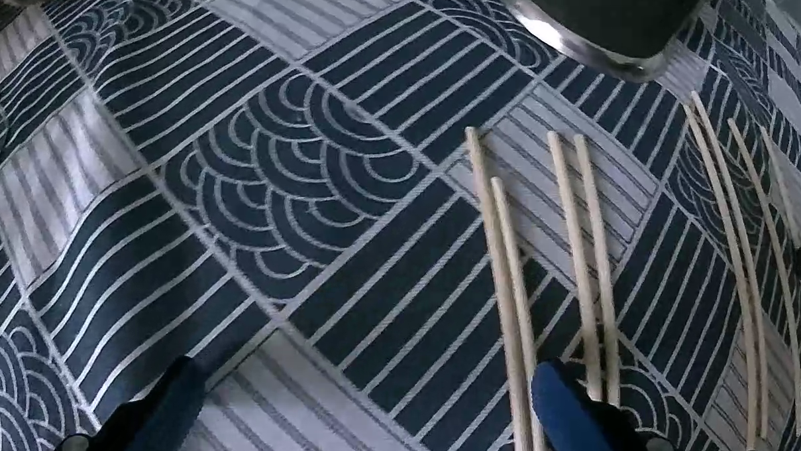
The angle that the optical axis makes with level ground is 66°.
